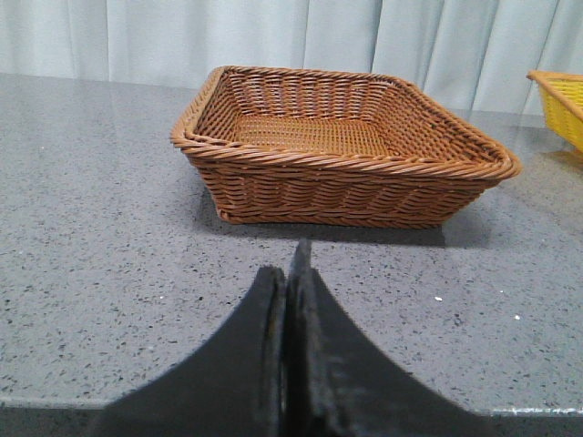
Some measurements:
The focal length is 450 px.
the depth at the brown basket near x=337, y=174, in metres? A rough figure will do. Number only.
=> 0.28
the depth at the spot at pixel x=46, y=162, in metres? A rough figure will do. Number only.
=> 0.41
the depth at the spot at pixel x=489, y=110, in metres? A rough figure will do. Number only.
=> 0.79
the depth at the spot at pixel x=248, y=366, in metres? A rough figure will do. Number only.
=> 0.07
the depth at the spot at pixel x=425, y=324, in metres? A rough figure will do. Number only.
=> 0.24
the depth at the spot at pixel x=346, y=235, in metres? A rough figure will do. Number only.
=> 0.33
